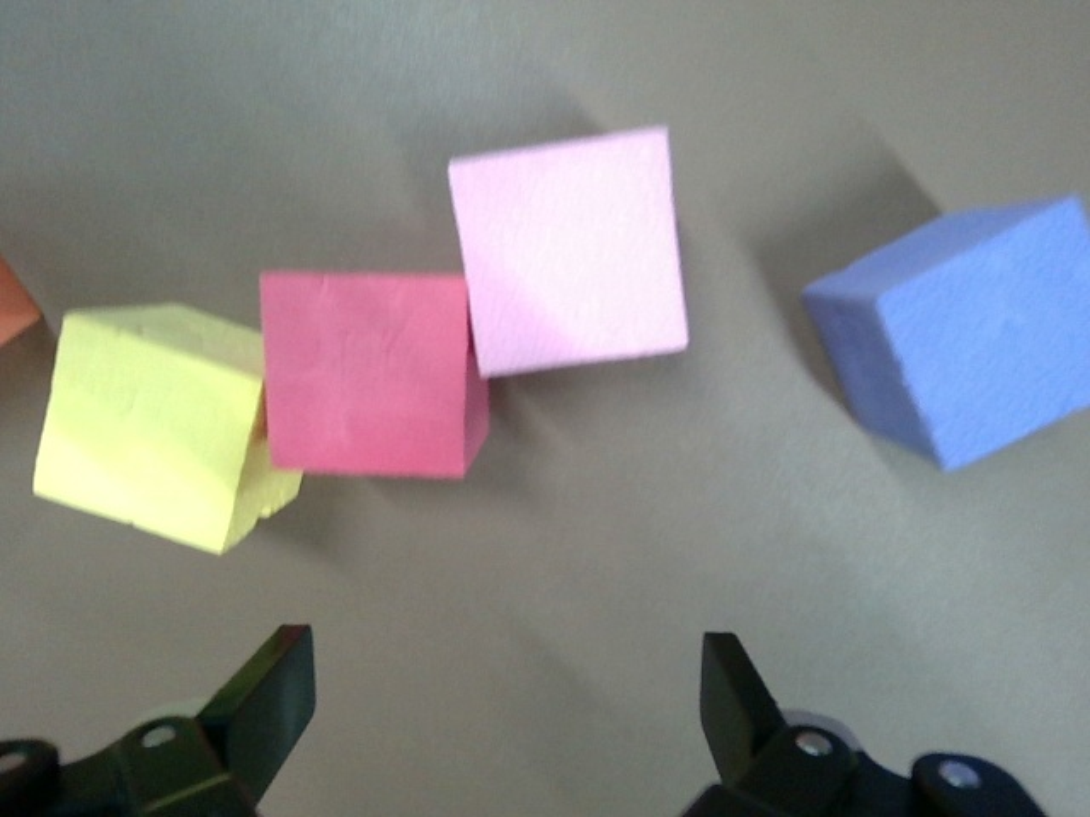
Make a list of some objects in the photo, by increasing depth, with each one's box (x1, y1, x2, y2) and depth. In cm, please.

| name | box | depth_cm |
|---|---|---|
| pink cube | [450, 128, 688, 376] | 18.4 |
| blue cube | [802, 196, 1090, 470] | 18.6 |
| pink cube | [261, 271, 489, 478] | 19.4 |
| yellow cube | [34, 305, 301, 553] | 19.9 |
| orange cube | [0, 257, 41, 346] | 24.4 |

